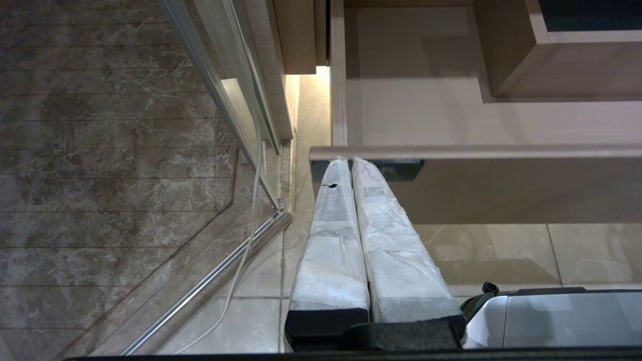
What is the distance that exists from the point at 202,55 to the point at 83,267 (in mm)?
619

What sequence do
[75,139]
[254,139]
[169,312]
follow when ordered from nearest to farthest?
[254,139] → [169,312] → [75,139]

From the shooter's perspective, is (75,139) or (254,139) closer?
(254,139)

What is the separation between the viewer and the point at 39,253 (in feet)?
2.232

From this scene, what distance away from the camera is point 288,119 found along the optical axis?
0.665 meters

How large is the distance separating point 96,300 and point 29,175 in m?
0.353

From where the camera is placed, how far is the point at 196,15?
0.260 m

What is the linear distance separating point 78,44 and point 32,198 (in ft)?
1.466

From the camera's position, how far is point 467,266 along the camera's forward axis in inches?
27.61

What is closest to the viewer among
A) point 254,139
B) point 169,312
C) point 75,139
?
point 254,139

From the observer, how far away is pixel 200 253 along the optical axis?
0.678m

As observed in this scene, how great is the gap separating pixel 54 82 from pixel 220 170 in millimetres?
528

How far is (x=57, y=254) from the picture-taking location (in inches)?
26.72

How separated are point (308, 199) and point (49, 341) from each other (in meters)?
0.577

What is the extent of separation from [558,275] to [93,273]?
983mm

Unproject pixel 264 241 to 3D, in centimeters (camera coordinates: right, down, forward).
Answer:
(-12.3, 12.1, 70.1)

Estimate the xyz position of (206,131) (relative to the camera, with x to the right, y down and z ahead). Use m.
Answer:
(-0.281, -0.132, 0.798)

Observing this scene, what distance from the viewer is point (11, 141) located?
2.561 feet

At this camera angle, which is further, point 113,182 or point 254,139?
point 113,182

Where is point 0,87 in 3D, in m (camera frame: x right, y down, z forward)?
(-0.833, -0.252, 0.838)

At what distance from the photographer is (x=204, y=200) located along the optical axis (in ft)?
2.377

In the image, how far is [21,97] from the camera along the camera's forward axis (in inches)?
32.59
